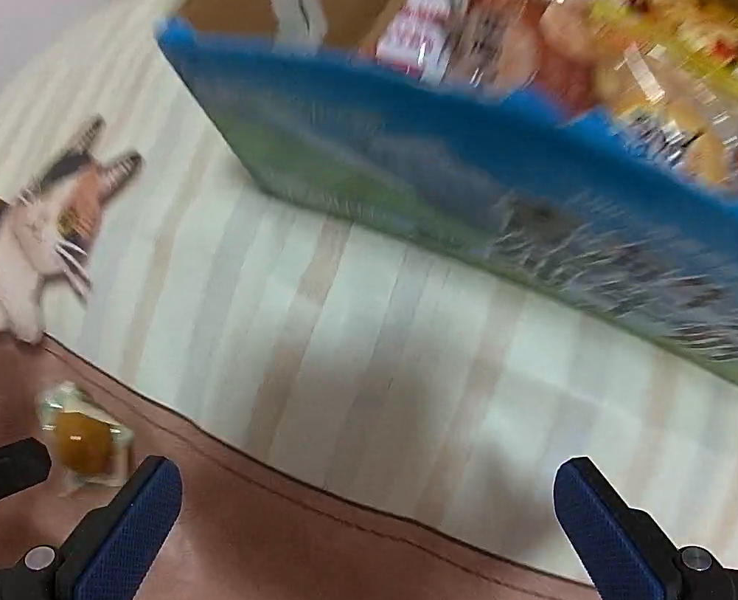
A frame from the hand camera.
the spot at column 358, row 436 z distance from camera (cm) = 19
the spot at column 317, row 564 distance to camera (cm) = 18
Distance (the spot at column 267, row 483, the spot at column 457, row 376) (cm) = 10
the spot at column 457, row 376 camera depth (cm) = 18
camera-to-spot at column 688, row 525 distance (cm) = 15
